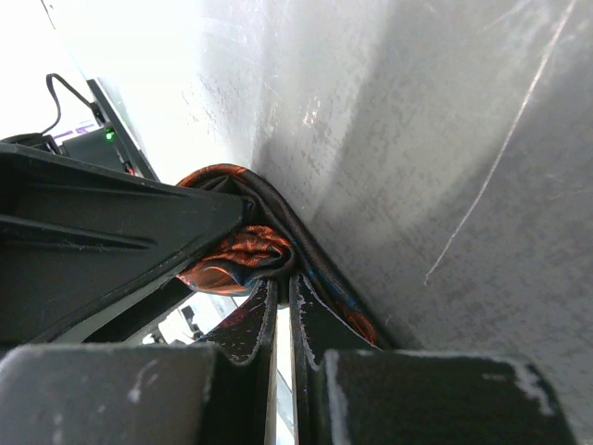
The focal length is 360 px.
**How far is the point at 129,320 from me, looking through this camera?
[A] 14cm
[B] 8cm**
A

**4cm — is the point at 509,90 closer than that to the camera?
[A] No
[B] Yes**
A

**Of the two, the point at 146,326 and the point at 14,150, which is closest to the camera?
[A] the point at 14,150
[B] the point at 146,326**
A

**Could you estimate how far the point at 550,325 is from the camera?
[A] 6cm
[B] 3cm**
A

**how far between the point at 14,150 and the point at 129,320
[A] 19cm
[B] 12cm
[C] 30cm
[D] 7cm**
D

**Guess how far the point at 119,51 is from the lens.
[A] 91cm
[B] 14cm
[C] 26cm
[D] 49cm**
C

